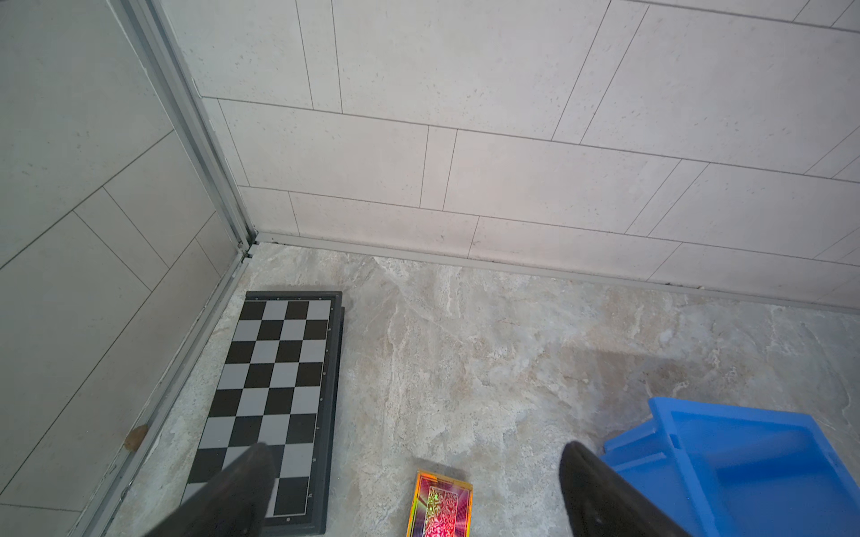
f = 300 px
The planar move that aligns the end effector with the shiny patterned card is 17 mm right and 234 mm down.
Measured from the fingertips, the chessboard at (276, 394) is 284 mm away.
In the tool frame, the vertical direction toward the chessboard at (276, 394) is down.
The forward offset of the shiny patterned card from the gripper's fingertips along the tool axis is 95 mm.
